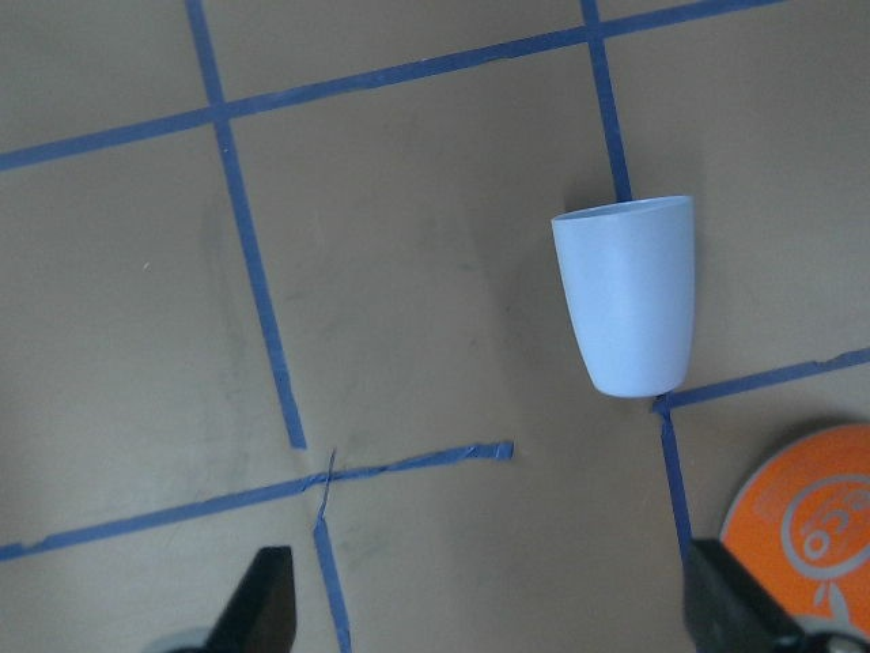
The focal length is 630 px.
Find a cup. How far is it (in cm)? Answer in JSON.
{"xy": [627, 252], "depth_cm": 33.3}
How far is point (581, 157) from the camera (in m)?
0.396
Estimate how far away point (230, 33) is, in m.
0.379
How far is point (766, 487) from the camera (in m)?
0.400
